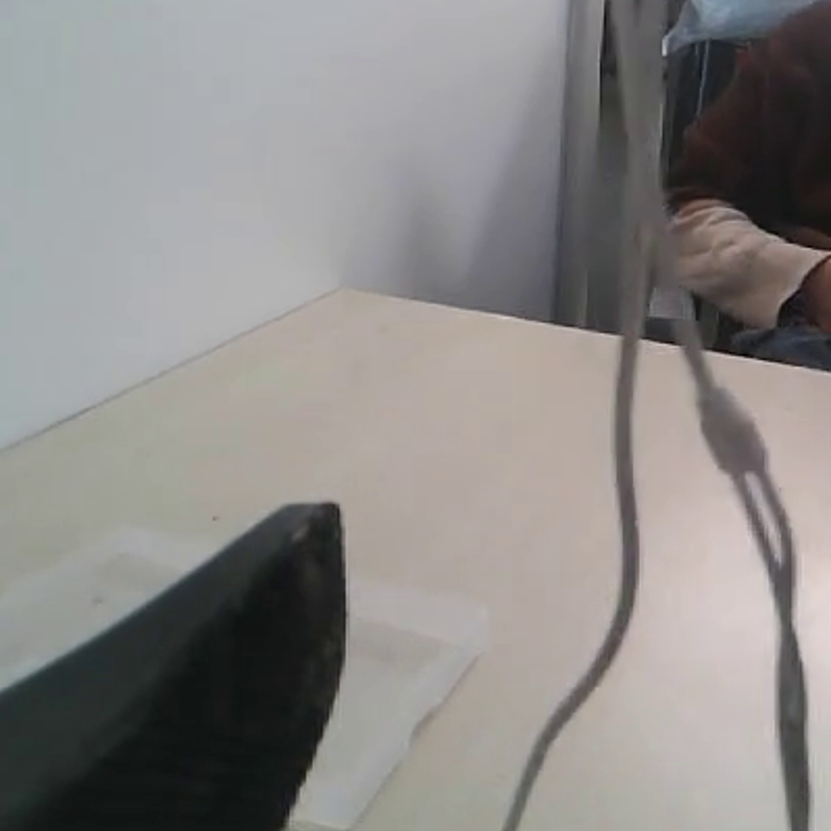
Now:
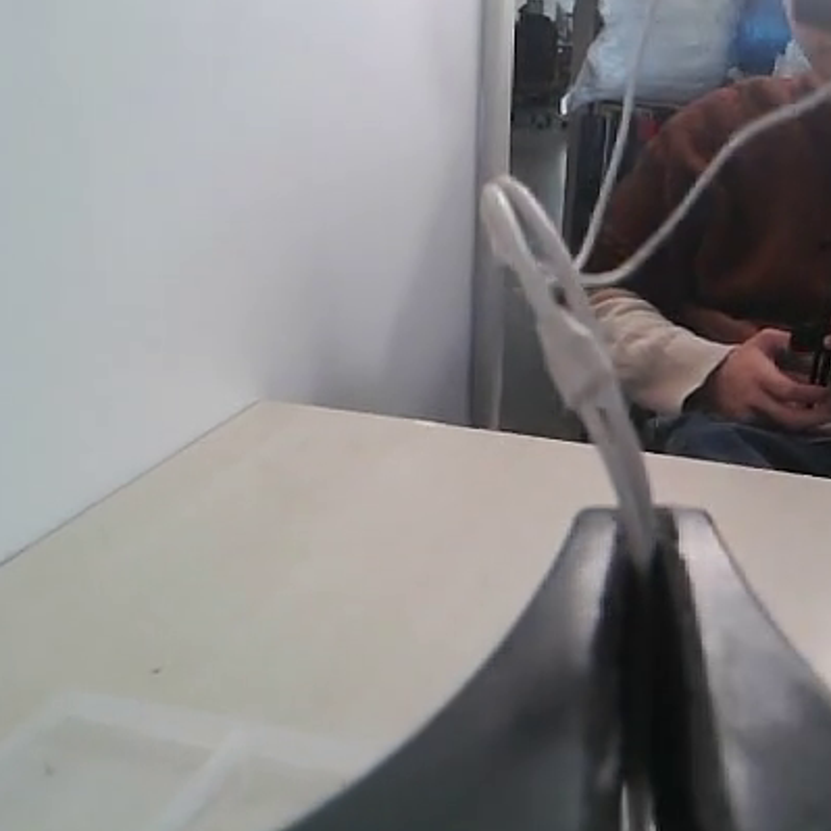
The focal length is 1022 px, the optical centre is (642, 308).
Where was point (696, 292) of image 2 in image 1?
[788, 208]
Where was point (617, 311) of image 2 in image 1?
[711, 220]
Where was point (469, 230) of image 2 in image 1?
[558, 139]
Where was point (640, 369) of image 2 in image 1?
[732, 276]
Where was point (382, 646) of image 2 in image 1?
[441, 510]
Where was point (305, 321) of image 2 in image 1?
[386, 213]
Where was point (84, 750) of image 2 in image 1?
[134, 584]
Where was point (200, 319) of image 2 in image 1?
[279, 195]
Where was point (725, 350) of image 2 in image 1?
[821, 256]
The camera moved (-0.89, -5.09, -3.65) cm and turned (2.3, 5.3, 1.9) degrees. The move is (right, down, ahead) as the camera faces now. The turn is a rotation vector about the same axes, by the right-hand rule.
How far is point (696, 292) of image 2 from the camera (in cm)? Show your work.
Same point in image 1: (788, 208)
Lens distortion: small
Without the rotation = (788, 208) rotated by (-2.3, -5.3, -1.9) degrees = (690, 247)
Parallax in y = 247 - 292 = -45 px
Pixels from centre = 247 - 308 = -61 px
Depth = (focal length * move down - pixels from centre * move ahead) / parallax = (1022 * (-5.09) - (-61) * (-3.65)) / (-45) = (-5201.98 - 222.65) / (-45) = -5424.63 / (-45) = 120.5 cm
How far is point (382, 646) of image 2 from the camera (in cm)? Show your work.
Same point in image 1: (441, 510)
Lens distortion: small
Without the rotation = (441, 510) rotated by (-2.3, -5.3, -1.9) degrees = (346, 567)
Parallax in y = 567 - 646 = -79 px
Pixels from centre = 567 - 308 = 259 px
Depth = (focal length * move down - pixels from centre * move ahead) / parallax = (1022 * (-5.09) - 259 * (-3.65)) / (-79) = (-5201.98 - (-945.35)) / (-79) = -4256.63 / (-79) = 53.9 cm
